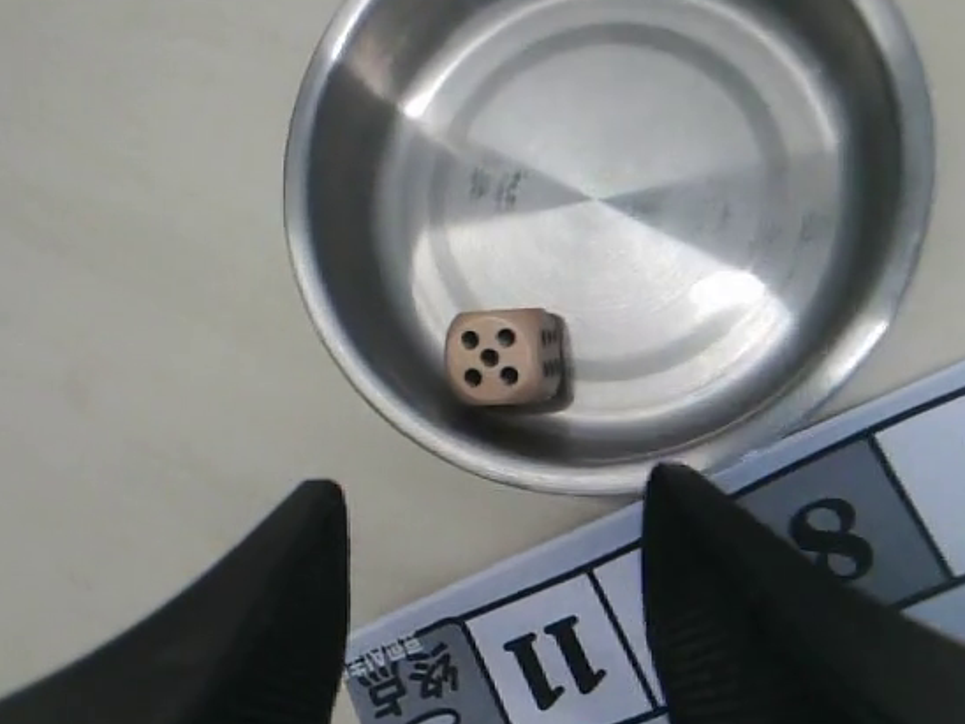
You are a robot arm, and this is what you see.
Would a person carrying the numbered paper board at [515, 677] over to the bowl at [666, 147] have to move it toward the right or the left side of the photo?
[A] left [B] right
Answer:
B
Moving the bowl at [666, 147] toward the die: is that a move to the left or to the right in this view?
[A] right [B] left
Answer:
B
Picture-wise, does getting the numbered paper board at [515, 677] to the bowl at [666, 147] require moving it down or up?
[A] down [B] up
Answer:
B
Is the die narrow enough to fit between gripper fingers opened all the way to 2 centimetres?
[A] Yes [B] No
Answer:
B
Relative to where the bowl at [666, 147] is in the frame, is the die up or down?
[A] up [B] down
Answer:
B
